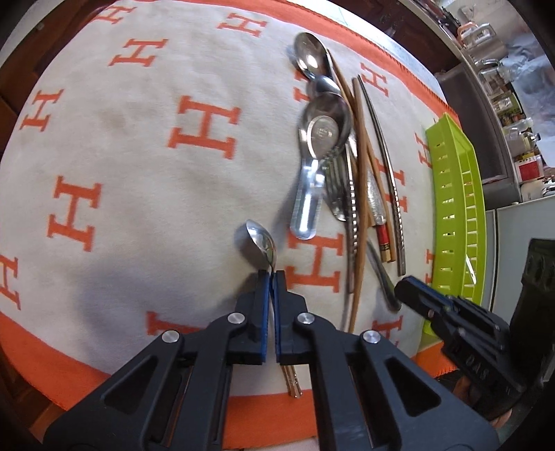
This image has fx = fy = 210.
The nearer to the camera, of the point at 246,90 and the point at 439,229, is the point at 246,90.
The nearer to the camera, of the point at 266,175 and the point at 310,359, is the point at 310,359.
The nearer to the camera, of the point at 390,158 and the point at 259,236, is the point at 259,236.
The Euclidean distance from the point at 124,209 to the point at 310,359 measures 12.6 centimeters.
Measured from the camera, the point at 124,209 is 10.7 centimeters away.
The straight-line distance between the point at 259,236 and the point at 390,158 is 15.8 centimeters.
